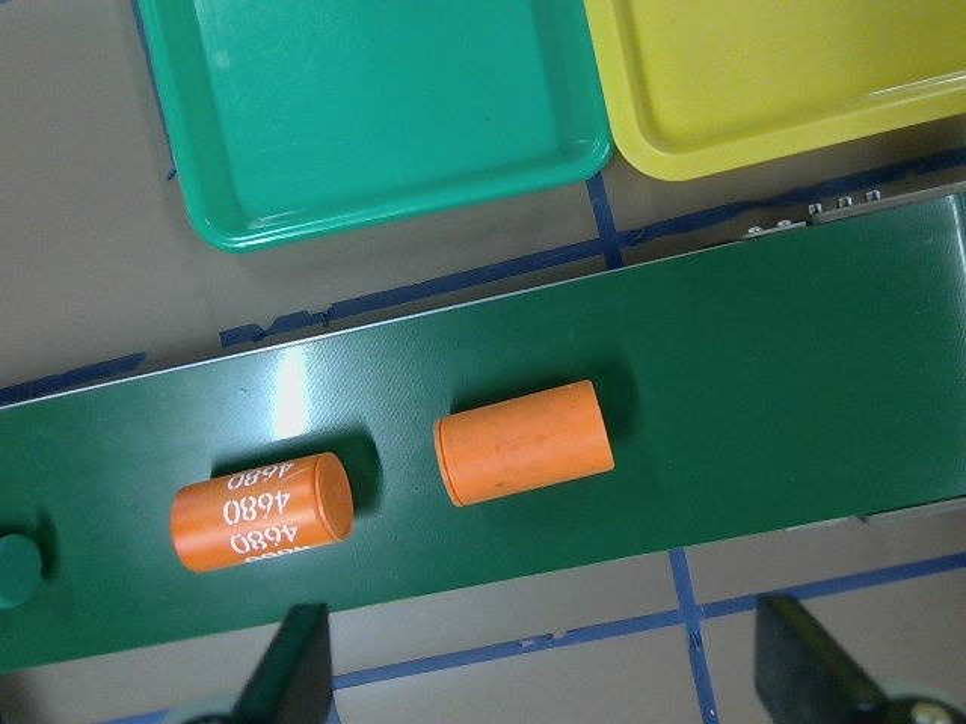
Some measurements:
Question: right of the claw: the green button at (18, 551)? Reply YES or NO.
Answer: NO

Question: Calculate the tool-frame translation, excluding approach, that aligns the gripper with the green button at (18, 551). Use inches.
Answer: left 10.8 inches, down 2.9 inches

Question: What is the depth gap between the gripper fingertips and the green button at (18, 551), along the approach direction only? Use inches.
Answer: about 8.7 inches

